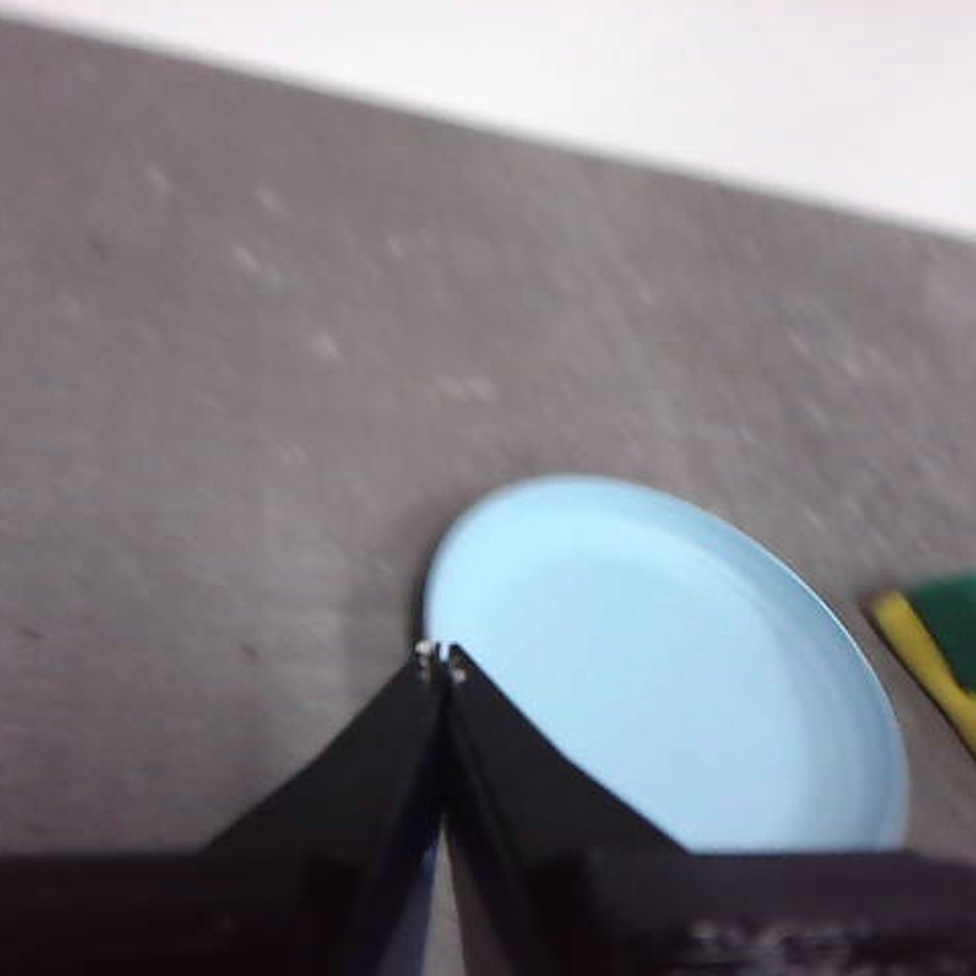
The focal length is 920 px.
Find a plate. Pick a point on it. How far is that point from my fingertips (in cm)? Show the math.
Where the fingertips would meet: pixel (439, 675), depth ~ 13.3 cm
Plate: pixel (649, 635), depth ~ 39.9 cm
Forward = object depth - fingertip depth = 39.9 - 13.3 = 26.6 cm
Right of the fingertips ~ 9.1 cm
Down from the fingertips ~ 3.6 cm
Total distance = sqrt(forward**2 + right**2 + down**2) = sqrt(26.6**2 + 9.1**2 + 3.6**2) = 28.3 cm
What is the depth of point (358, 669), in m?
0.34
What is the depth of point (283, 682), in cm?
33.0
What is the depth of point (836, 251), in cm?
78.3
